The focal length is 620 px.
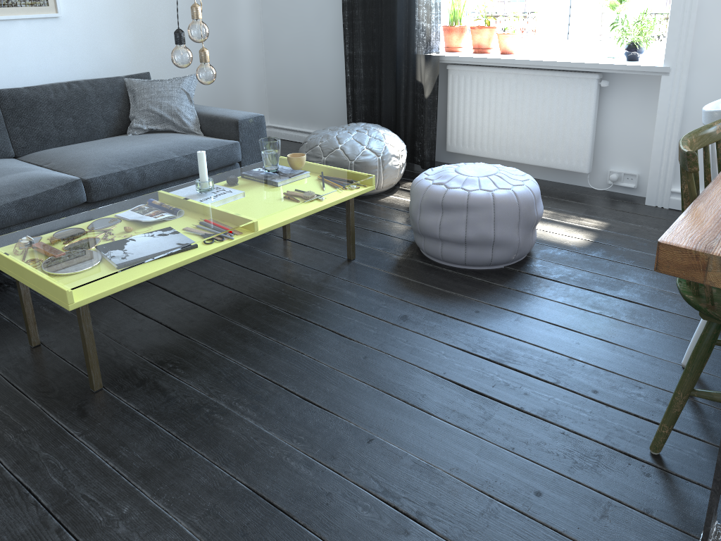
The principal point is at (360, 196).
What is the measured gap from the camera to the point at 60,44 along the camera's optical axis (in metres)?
3.89

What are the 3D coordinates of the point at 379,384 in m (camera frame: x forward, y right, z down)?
(1.95, 0.06, 0.59)

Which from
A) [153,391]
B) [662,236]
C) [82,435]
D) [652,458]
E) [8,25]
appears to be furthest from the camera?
[8,25]

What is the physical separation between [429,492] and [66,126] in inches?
117

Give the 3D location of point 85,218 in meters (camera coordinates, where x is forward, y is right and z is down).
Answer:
(11.34, -5.03, 0.39)

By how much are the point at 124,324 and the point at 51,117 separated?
5.62ft

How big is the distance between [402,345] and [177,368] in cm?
76

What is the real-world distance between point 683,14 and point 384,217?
1844 millimetres

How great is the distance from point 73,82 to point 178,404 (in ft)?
8.11

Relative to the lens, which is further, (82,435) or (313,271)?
(313,271)

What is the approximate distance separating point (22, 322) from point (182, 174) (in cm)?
119

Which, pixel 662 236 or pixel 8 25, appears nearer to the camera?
pixel 662 236

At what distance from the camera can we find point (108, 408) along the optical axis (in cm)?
186

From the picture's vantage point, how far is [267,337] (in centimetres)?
223

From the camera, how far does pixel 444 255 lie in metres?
2.74

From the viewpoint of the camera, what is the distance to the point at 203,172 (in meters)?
2.54

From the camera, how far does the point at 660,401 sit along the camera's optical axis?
184 cm

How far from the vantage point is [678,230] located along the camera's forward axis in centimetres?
120

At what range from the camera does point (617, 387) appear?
1.91 metres

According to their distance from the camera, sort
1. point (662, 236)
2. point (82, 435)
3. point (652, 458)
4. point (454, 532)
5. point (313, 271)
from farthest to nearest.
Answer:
point (313, 271) > point (82, 435) > point (652, 458) > point (454, 532) > point (662, 236)

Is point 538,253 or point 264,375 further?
point 538,253

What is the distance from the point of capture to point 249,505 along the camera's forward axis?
149 cm

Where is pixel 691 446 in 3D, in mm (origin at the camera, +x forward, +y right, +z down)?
(1653, 883, 667)
